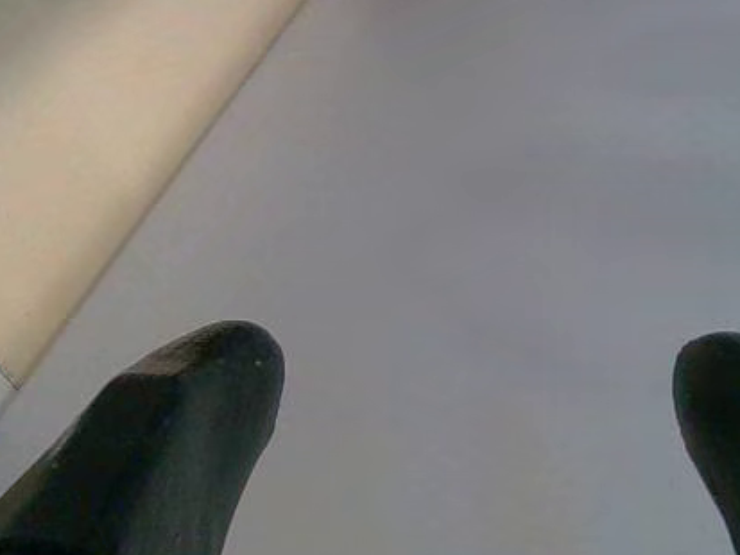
Which would the camera see as farther away: pixel (452,273) or pixel (27,147)?
Answer: Pixel (27,147).
Kindly provide the distance between pixel (242,72) and pixel (567,255).
Answer: Roughly 312 millimeters.
Estimate the camera's range to pixel (567,255).
Answer: Roughly 268 millimeters.
What is the direct line distance between pixel (276,29) and pixel (504,384)?
Answer: Roughly 409 millimeters.
Nearer to camera: pixel (27,271), or pixel (276,29)?
Answer: Pixel (27,271).
